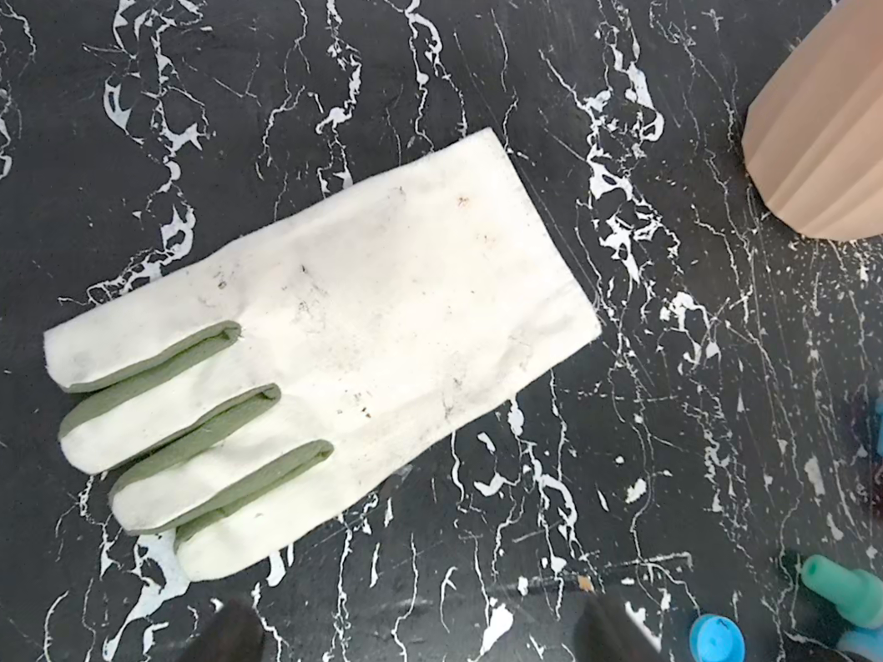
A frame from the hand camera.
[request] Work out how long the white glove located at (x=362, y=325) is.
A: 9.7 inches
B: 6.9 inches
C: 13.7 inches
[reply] A
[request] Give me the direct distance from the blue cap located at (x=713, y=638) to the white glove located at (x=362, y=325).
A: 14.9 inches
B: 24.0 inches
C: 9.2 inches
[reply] C
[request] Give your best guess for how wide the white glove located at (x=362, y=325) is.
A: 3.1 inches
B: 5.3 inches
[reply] B
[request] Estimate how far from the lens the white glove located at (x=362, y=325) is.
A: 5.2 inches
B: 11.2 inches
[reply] B
